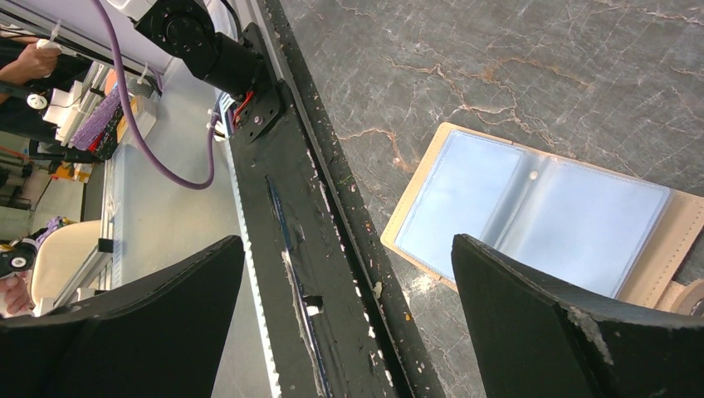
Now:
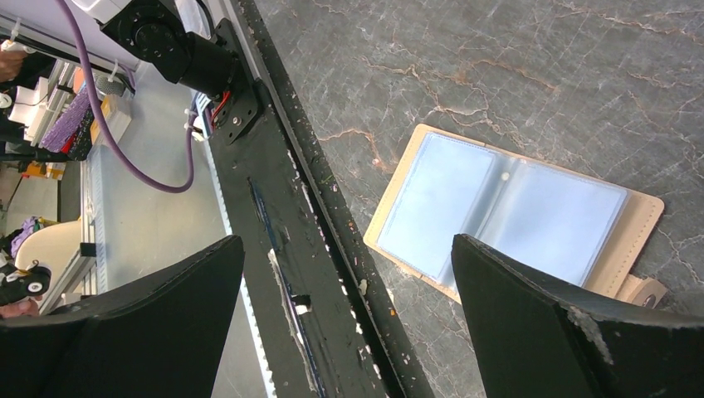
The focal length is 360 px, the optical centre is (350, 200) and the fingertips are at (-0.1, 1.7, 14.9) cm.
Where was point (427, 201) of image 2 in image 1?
[449, 200]
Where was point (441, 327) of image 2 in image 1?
[459, 333]
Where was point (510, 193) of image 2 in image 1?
[539, 192]
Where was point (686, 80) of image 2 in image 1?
out of view
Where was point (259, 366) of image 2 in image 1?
[266, 368]
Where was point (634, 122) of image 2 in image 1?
[678, 119]
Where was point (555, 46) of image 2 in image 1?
[590, 42]
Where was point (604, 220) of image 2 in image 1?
[644, 222]
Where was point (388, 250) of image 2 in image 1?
[406, 250]
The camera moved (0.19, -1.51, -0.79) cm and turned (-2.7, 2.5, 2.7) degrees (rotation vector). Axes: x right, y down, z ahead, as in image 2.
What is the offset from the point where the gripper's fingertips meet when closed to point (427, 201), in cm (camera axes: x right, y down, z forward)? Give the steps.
In image 1: (449, 200)
Lens distortion: small
With the camera's turn undone = (449, 200) rotated by (2.7, -2.5, -2.7) degrees = (432, 179)
Parallax in y = 179 − 201 = -22 px
Pixels from centre = 179 − 200 = -21 px
Depth = (focal length × move down − pixels from centre × move ahead) ÷ parallax = (360 × (-1.51) − (-21) × (-0.79)) ÷ (-22) = (-543.6 − 16.59) ÷ (-22) = -560.19 ÷ (-22) = 25.5 cm
Right of the camera = (x − centre x) × depth ÷ focal length = (427 − 350) × 25.5 ÷ 360 = 5.5 cm
Down from the camera = (y − centre y) × depth ÷ focal length = (201 − 200) × 25.5 ÷ 360 = 0.1 cm
From the fingertips = (right, down, depth) − fingertips = (5.5, 0.1, 25.5) − (-0.1, 1.7, 14.9) = (5.6, -1.6, 10.6) cm
Is that point where the fingertips would close? no
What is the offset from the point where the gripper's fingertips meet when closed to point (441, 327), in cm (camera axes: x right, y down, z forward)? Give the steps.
In image 1: (459, 333)
Lens distortion: small
With the camera's turn undone = (459, 333) rotated by (2.7, -2.5, -2.7) degrees = (446, 308)
Parallax in y = 308 − 327 = -19 px
Pixels from centre = 308 − 200 = 108 px
Depth = (focal length × move down − pixels from centre × move ahead) ÷ parallax = (360 × (-1.51) − 108 × (-0.79)) ÷ (-19) = (-543.6 − (-85.32)) ÷ (-19) = -458.28 ÷ (-19) = 24.1 cm
Right of the camera = (x − centre x) × depth ÷ focal length = (441 − 350) × 24.1 ÷ 360 = 6.1 cm
Down from the camera = (y − centre y) × depth ÷ focal length = (327 − 200) × 24.1 ÷ 360 = 8.5 cm
From the fingertips = (right, down, depth) − fingertips = (6.1, 8.5, 24.1) − (-0.1, 1.7, 14.9) = (6.2, 6.8, 9.2) cm
Is that point where the fingertips would close? no
